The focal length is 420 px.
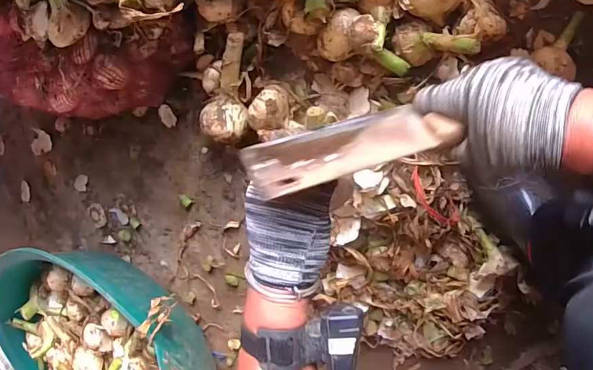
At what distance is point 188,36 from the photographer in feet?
1.631

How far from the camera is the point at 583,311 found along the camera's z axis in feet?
0.718

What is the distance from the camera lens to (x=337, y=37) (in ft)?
1.407

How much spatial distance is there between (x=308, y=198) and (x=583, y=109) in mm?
208

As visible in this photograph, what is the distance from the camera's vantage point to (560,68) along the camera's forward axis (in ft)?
1.235

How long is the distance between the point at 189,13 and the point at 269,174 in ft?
1.019

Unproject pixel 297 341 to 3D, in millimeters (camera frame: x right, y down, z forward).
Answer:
(-5, 122, 313)

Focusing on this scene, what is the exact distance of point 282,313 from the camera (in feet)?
1.020

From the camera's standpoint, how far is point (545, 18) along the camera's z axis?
0.407m

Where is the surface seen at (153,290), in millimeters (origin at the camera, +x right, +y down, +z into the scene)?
(-239, 167, 631)

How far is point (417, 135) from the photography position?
0.956ft

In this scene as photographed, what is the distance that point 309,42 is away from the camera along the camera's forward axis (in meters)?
0.488

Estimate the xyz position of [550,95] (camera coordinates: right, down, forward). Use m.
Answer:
(0.176, -0.064, 0.249)

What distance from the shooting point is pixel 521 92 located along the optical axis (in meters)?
0.254

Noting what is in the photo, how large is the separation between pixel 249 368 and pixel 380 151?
0.204 m
